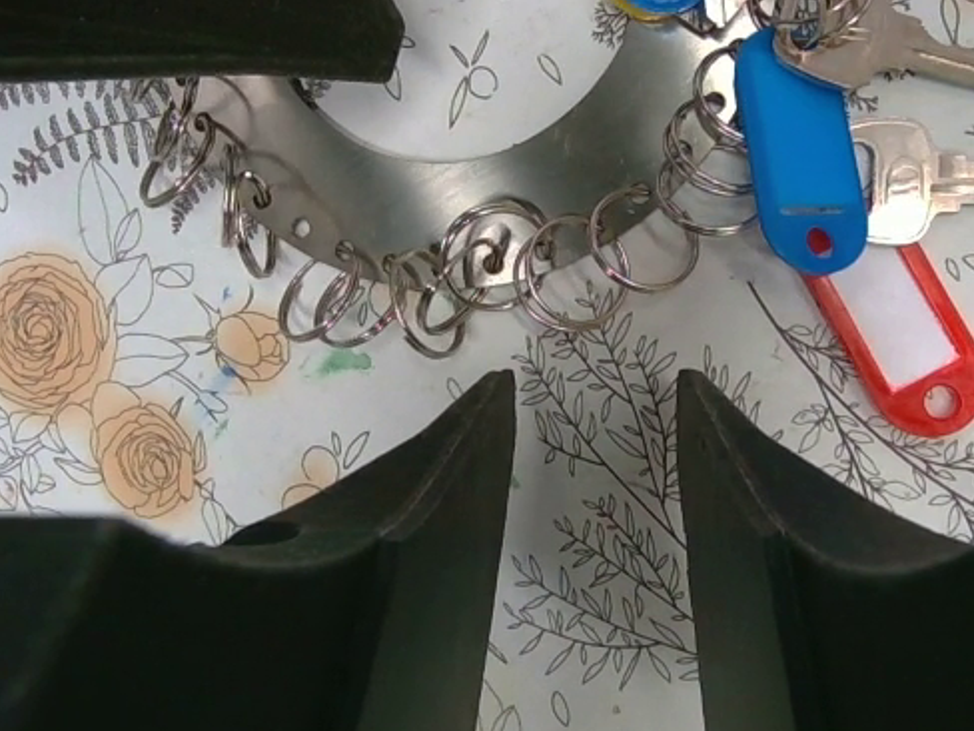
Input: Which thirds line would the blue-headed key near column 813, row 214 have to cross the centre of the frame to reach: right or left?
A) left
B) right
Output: A) left
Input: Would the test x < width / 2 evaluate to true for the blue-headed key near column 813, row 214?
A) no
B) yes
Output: A) no
